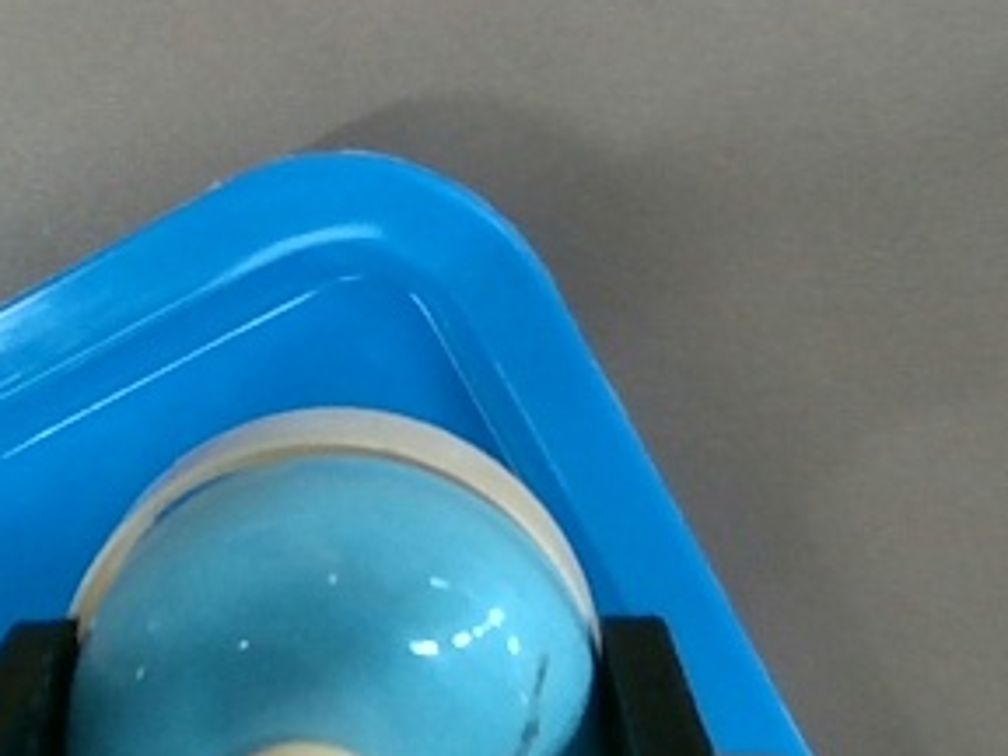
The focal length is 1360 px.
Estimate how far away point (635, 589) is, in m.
0.213
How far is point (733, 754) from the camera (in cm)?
21.6
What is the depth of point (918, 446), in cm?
23.8
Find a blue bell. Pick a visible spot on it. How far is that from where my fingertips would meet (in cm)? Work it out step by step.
Where the fingertips would meet: at (334, 677), depth ~ 16.4 cm
Blue bell: at (313, 736), depth ~ 12.6 cm
Forward = object depth - fingertip depth = 12.6 - 16.4 = -3.8 cm
Right of the fingertips ~ 0.0 cm
Down from the fingertips ~ -0.8 cm
Distance = sqrt(forward**2 + right**2 + down**2) = sqrt((-3.8)**2 + 0.0**2 + (-0.8)**2) = 3.9 cm
